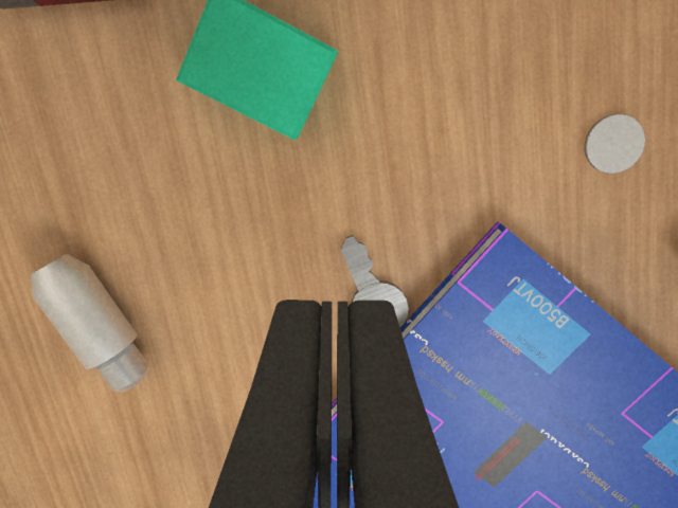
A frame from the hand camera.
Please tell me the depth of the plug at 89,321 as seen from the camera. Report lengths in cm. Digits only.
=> 17.8
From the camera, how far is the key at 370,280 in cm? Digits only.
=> 19.1
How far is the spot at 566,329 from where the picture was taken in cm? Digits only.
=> 18.8
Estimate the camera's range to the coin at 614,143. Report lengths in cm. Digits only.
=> 17.7
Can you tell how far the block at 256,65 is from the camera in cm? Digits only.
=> 15.5
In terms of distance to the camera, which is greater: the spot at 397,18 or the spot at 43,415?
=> spot at 43,415
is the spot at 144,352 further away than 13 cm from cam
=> Yes.
